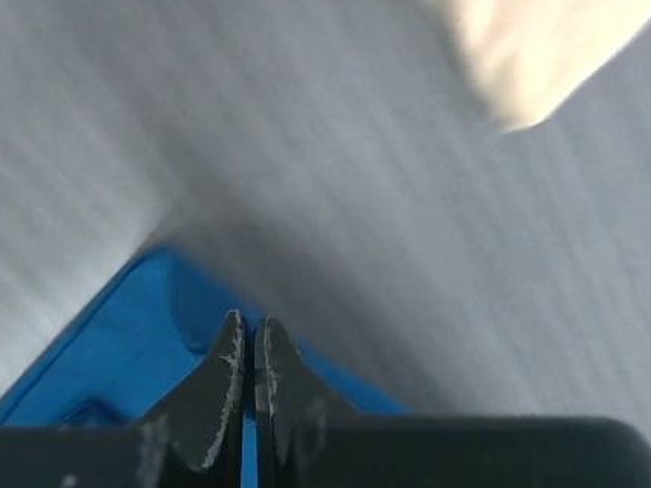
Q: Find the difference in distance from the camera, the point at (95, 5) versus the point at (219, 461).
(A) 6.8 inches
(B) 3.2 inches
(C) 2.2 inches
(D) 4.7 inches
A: D
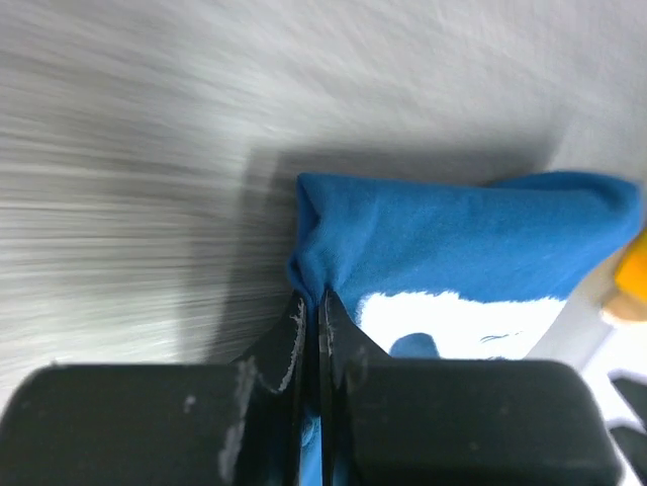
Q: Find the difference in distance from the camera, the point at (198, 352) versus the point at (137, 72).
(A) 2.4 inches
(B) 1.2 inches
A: A
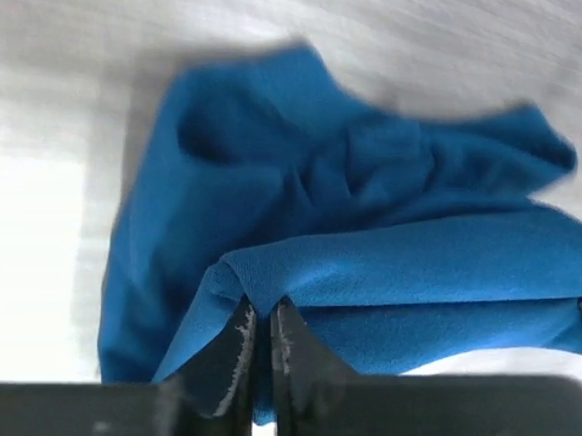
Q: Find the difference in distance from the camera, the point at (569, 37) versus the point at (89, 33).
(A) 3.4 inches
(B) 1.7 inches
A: A
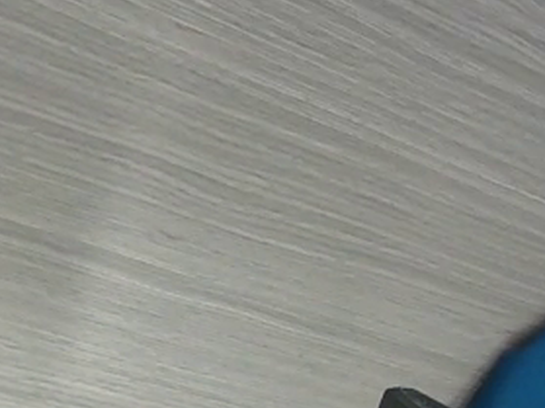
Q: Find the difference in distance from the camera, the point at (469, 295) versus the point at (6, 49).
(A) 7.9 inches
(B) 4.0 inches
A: B
